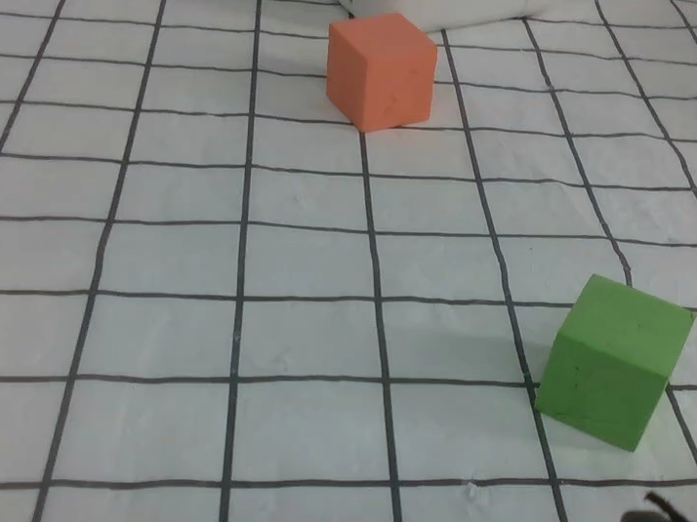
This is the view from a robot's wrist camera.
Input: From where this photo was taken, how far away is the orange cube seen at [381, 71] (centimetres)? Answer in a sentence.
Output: From where the picture was taken, the orange cube seen at [381, 71] is about 37.0 centimetres away.
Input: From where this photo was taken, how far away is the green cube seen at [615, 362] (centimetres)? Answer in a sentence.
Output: From where the picture was taken, the green cube seen at [615, 362] is about 25.2 centimetres away.
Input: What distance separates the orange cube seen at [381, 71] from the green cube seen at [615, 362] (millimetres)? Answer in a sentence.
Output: The straight-line distance between the orange cube seen at [381, 71] and the green cube seen at [615, 362] is 182 millimetres.
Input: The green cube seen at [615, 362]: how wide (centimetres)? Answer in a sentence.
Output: Width-wise, the green cube seen at [615, 362] comes in at 3.5 centimetres.
